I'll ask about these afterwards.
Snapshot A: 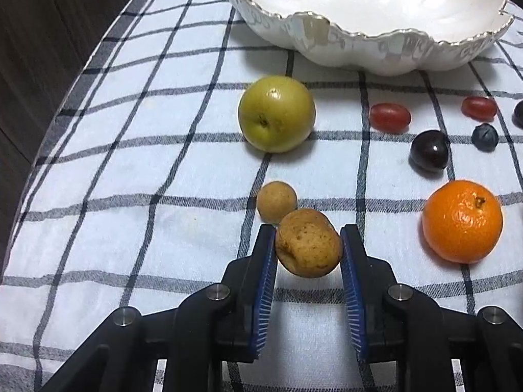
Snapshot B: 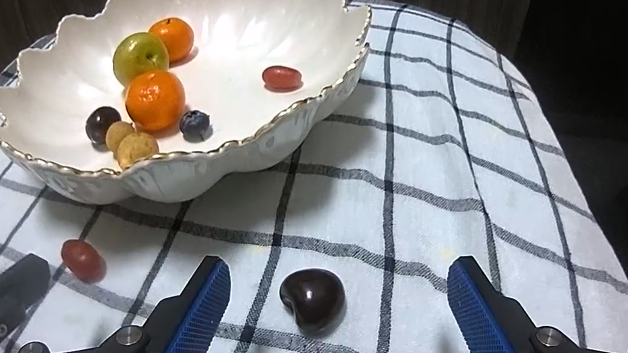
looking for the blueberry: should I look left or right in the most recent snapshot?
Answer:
left
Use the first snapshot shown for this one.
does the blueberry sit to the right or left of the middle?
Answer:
right
